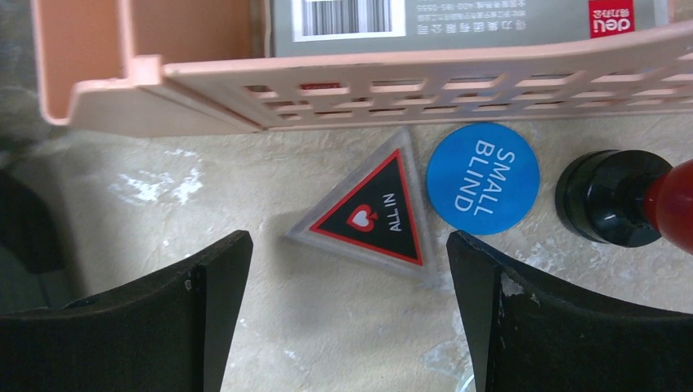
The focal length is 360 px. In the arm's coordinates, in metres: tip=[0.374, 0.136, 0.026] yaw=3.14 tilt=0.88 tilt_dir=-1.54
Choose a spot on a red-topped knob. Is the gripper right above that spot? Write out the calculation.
Red-topped knob: at (670, 192)
Where the gripper would land: (350, 236)
Gap right in the picture ≈ 0.099 m
Gap up in the picture ≈ 0.018 m
Picture right, in the arm's axes = (cos(yaw), sin(yaw)) = (cos(3.14), sin(3.14)) = (-1.000, 0.002)
Picture up, in the arm's axes = (-sin(yaw), cos(yaw)) = (-0.002, -1.000)
Move = gap right * picture right + gap up * picture up = 0.099 * (-1.000, 0.002) + 0.018 * (-0.002, -1.000) = (-0.099, -0.018) m
Target = tip + move = (0.374, 0.136) + (-0.099, -0.018) = (0.275, 0.118) m
Length of the move = sqrt((-0.099)^2 + (-0.018)^2) = 0.101 m
Lined up (within 0.02 m)? 0.101 >= 0.02, so no
